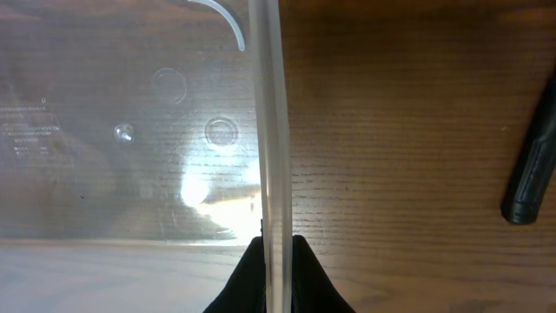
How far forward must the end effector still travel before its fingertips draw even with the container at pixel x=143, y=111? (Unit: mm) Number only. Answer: 90
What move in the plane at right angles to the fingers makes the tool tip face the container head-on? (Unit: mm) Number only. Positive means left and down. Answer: (+79, -25)
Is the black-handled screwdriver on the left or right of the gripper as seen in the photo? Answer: right
